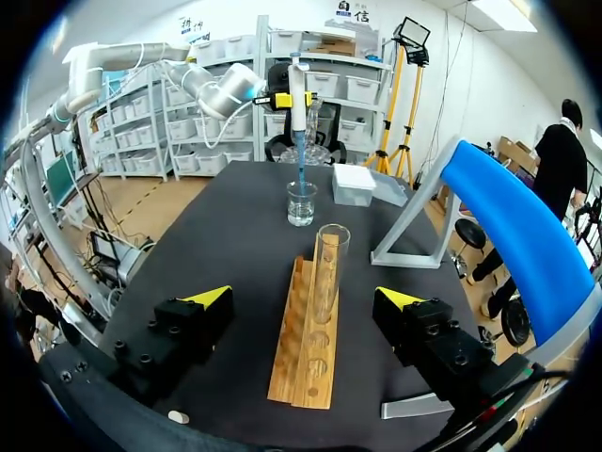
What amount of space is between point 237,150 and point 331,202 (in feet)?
5.919

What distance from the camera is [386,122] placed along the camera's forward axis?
1.445 meters

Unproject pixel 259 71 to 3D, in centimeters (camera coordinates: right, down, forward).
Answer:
(-40.0, -131.0, 135.2)

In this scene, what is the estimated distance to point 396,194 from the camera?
21.35 inches

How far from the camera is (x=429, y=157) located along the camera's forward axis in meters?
2.094

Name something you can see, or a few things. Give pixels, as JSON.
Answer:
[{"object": "tube", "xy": [329, 268]}]

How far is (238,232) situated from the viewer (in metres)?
0.418

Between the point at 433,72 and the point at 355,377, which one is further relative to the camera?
the point at 433,72

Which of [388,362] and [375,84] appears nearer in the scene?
[388,362]

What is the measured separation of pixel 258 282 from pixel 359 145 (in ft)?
5.700

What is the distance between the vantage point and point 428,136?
192.9cm

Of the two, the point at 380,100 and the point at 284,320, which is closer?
the point at 284,320

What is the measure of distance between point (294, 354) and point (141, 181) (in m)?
3.151

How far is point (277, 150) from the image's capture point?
1.459m

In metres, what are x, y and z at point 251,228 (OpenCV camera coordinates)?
(-0.118, 0.018, 0.431)

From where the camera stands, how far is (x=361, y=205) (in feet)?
1.723

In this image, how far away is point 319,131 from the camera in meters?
1.526

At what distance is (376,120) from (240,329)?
2.202 meters
